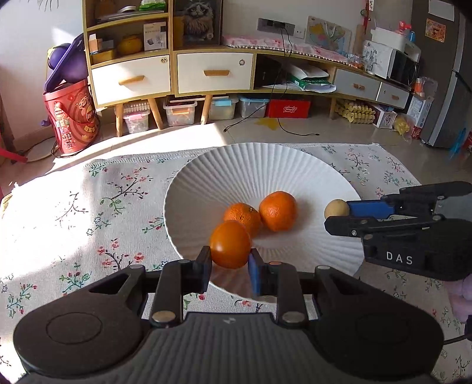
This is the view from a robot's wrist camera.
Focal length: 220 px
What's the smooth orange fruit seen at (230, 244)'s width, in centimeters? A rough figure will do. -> 3
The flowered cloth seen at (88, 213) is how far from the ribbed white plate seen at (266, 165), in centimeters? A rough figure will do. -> 23
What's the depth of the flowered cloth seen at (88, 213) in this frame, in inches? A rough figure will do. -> 9
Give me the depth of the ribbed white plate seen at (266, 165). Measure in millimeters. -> 274
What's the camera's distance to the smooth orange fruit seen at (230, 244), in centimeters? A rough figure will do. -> 14
